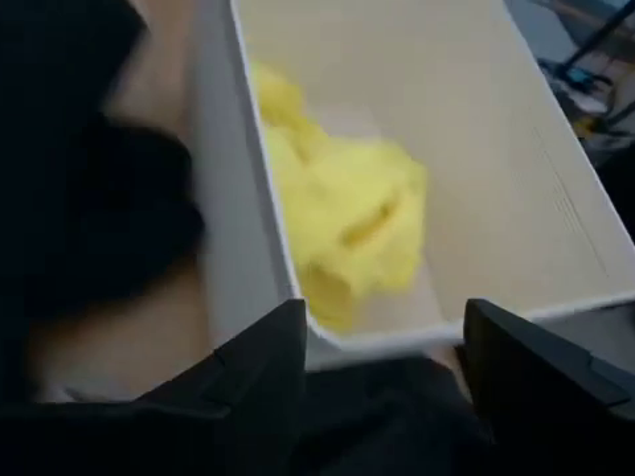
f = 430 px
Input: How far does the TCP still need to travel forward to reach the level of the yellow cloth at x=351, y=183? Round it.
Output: about 25 cm
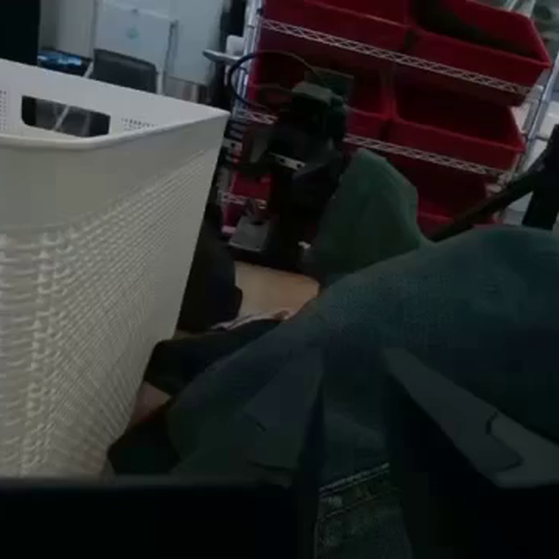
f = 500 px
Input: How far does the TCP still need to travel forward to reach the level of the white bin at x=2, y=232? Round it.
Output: about 3 cm
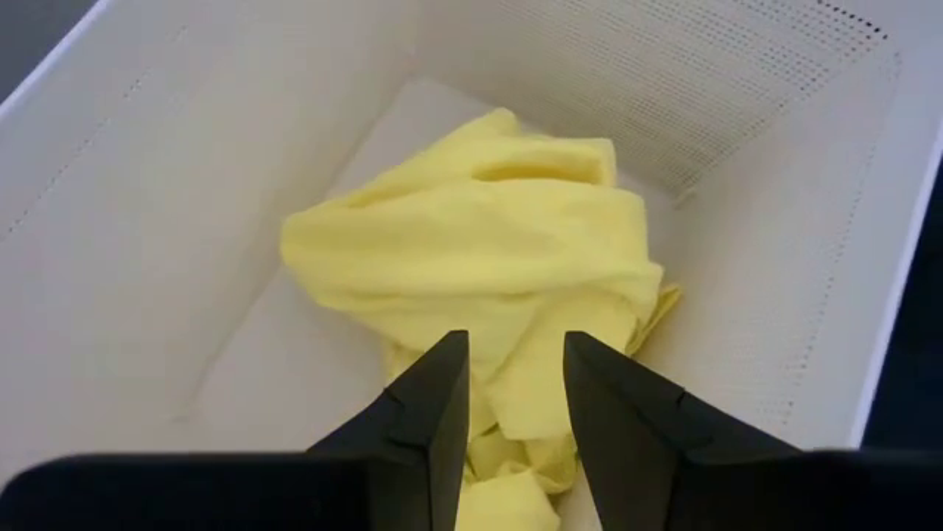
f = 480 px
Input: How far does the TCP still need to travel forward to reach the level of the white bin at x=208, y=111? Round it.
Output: about 14 cm
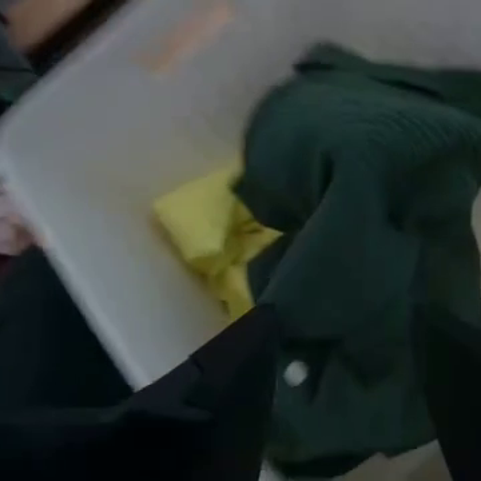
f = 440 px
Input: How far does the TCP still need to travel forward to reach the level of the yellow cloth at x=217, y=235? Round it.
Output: about 27 cm
